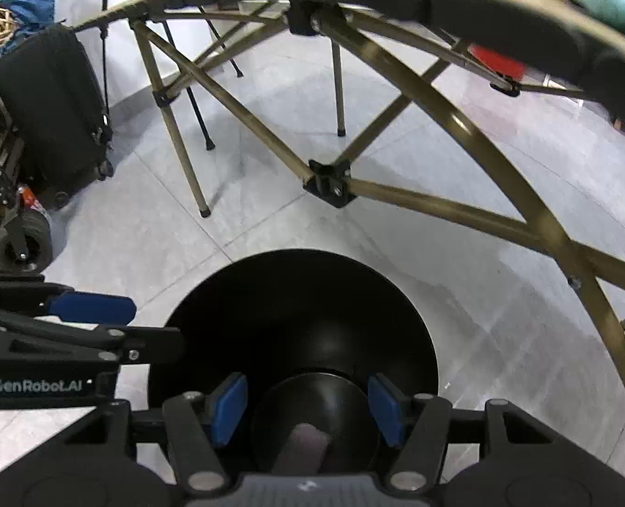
What's the 3D distance the point located at <53, 113> to the point at <264, 490>? Use a full sentence.
The Euclidean distance from the point located at <53, 113> to the point at <264, 490> measures 102.4 cm.
Find the depth of the point at <245, 195>. Use a full sentence.
Measured from the camera, the point at <245, 195> is 78.3 cm away.
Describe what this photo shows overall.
The camera looks down past a black gripper with blue finger pads at a round, open black container on a tiled floor. A folding frame of crossed metal tubes with dark joints stands around and behind it. At the left are a dark bag or case and a wheel, and something red is visible near the top right.
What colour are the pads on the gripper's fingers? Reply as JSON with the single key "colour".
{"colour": "blue"}
Answer this for the image: the point at <264, 490> closer to the camera than the point located at <53, 113>? Write 1 for yes and 0 for no.
1
